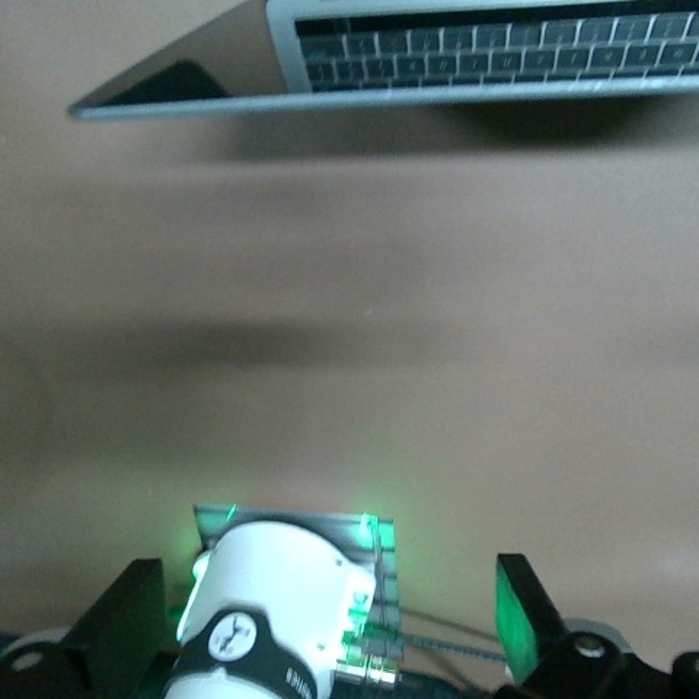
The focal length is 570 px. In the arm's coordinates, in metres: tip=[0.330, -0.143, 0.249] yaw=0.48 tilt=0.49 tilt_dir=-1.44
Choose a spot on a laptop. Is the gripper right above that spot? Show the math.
Laptop: pixel (274, 54)
Where the gripper would land: (417, 253)
Error right in the image: about -0.087 m
Error up in the image: about 0.121 m
Image right, in the arm's axes = (cos(yaw), sin(yaw)) = (cos(0.48), sin(0.48)) = (0.887, 0.462)
Image up, in the arm's axes = (-sin(yaw), cos(yaw)) = (-0.462, 0.887)
Move = error right * image right + error up * image up = -0.087 * (0.887, 0.462) + 0.121 * (-0.462, 0.887) = (-0.133, 0.067) m
Goal = tip + move = (0.330, -0.143) + (-0.133, 0.067) = (0.197, -0.076) m
Distance to move = sqrt((-0.133)^2 + 0.067^2) = 0.149 m
Lined up (within 0.02 m)? 0.149 >= 0.02, so no
